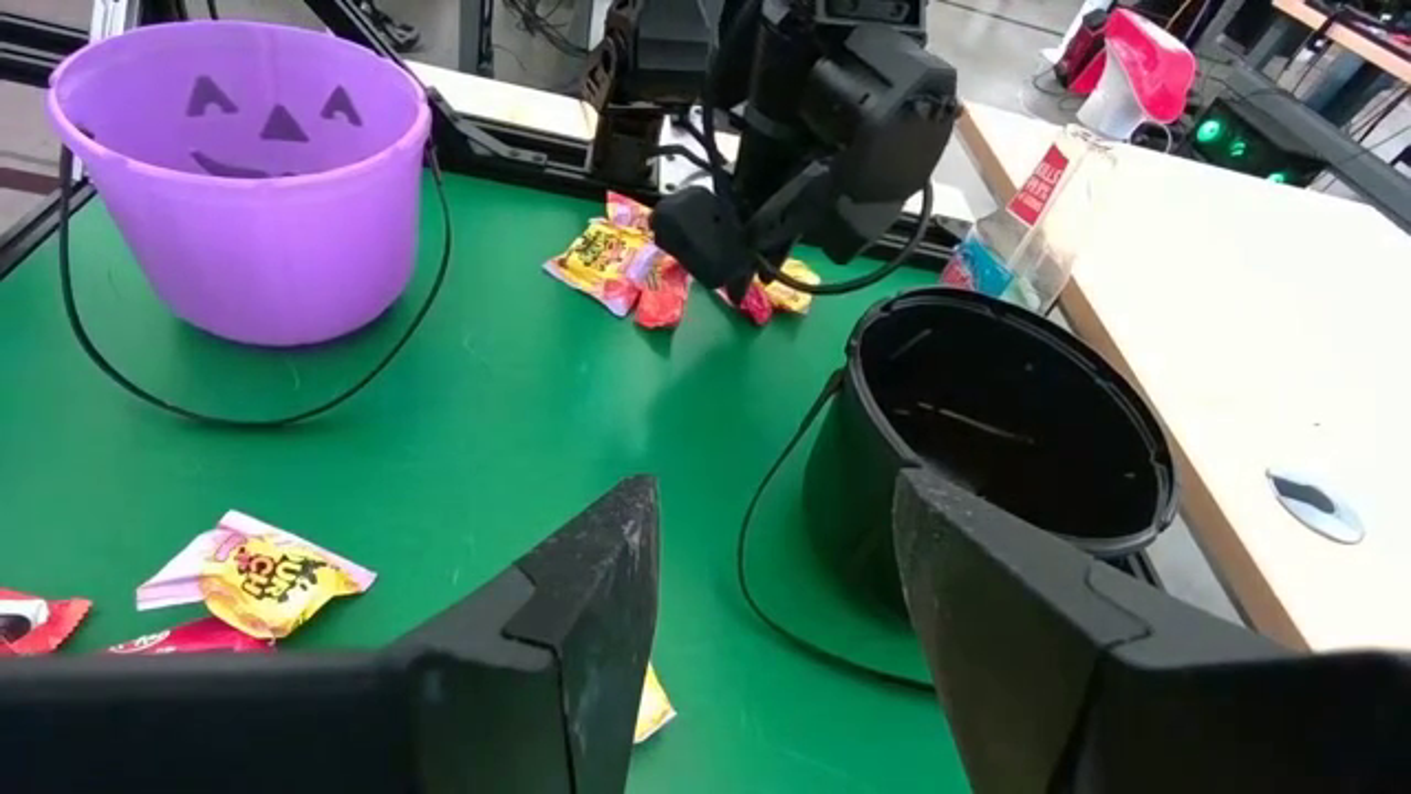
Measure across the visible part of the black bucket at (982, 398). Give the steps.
True size ≈ 19.2 cm
Edges: (805, 473), (1138, 395)
Size in the image = √((1138 − 805)² + (473 − 395)²) = 342 px
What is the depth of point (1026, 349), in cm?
43.3
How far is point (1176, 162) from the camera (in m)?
1.05
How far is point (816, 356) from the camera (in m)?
0.56
